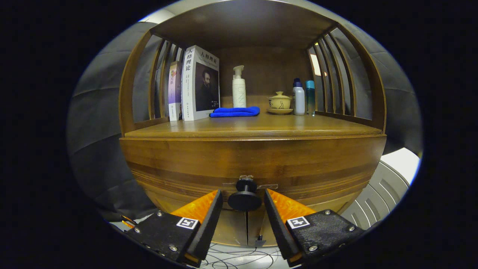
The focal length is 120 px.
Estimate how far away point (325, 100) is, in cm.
33.6
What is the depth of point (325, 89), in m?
0.316
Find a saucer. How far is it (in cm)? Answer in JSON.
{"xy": [282, 111], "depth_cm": 34.5}
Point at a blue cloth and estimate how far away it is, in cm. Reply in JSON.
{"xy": [223, 111], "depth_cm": 34.1}
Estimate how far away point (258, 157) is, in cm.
13.8
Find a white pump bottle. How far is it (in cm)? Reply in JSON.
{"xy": [238, 81], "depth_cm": 35.4}
